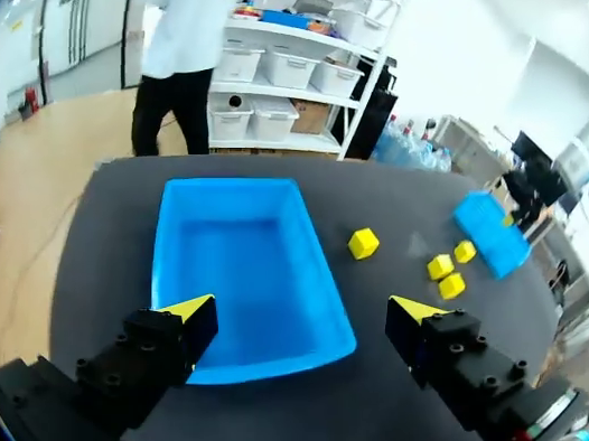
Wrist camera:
Question: Please verify whether the lens is less than 20 cm from point <415, 263>.
Answer: Nope.

Question: Please verify whether the lens is less than 310 cm from point <385, 69>.
Answer: Yep.

Question: Please verify whether the lens is less than 29 cm from point <427, 218>.
Answer: Nope.

Question: Please verify whether the lens is less than 460 cm from point <488, 167>.
Answer: Yep.

Question: Please verify whether the lens is less than 20 cm from point <498, 257>.
Answer: Nope.

Question: Please verify whether the lens is less than 90 cm from point <475, 159>.
Answer: Nope.

Question: Depth reading at point <337, 318> (cm)?
Answer: Around 20.0 cm.

